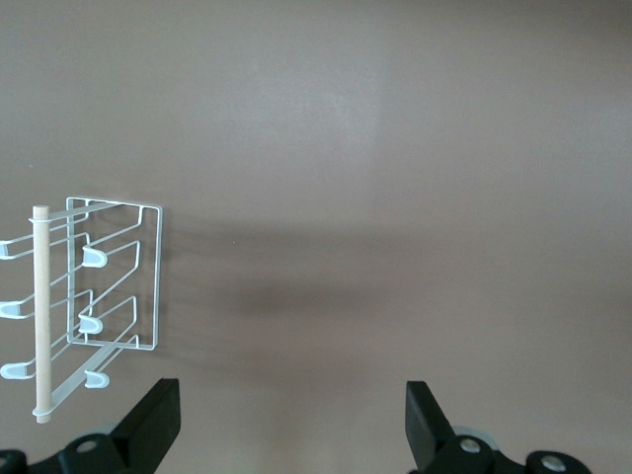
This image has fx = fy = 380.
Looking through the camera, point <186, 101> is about 53.5 cm away.
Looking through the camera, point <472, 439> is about 10.6 cm away.
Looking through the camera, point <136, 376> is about 61.8 cm away.
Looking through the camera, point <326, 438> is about 65.5 cm away.
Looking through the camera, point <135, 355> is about 61.0 cm away.
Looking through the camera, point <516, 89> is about 54.8 cm away.
